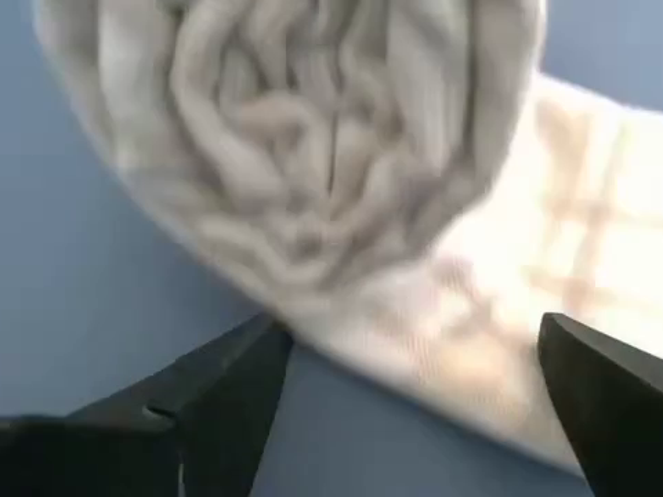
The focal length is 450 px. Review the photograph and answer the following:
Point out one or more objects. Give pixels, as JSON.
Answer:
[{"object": "roll", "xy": [305, 138]}]

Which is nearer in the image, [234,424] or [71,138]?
[234,424]

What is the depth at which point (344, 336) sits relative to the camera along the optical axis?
0.11 m

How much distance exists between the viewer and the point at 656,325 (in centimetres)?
11.3

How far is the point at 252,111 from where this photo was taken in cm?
8.4

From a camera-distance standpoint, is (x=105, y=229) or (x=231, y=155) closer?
(x=231, y=155)

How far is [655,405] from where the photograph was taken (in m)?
0.06

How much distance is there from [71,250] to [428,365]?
0.309 feet

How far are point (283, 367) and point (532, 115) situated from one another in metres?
0.10

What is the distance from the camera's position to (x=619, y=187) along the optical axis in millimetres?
124

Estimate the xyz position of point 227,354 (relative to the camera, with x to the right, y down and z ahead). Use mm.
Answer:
(-18, 18, 80)

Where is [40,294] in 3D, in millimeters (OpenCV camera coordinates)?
(-69, 11, 114)

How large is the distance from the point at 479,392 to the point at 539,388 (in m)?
0.01

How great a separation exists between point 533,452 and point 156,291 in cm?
10.2

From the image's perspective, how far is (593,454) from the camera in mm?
80

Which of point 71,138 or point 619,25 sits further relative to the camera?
point 619,25

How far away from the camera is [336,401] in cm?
11.2

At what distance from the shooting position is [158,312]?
4.54 inches
